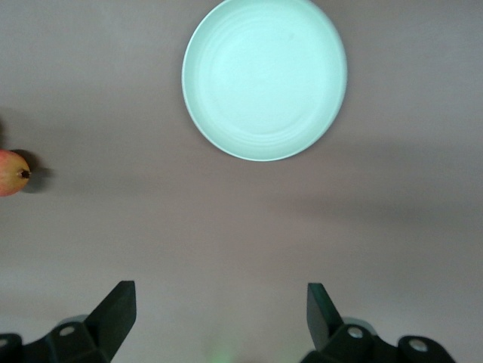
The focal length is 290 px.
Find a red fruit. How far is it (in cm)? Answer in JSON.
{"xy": [13, 168], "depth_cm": 46.4}
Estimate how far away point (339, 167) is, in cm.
46.1
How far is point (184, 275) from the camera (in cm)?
55.9
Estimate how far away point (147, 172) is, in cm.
49.4
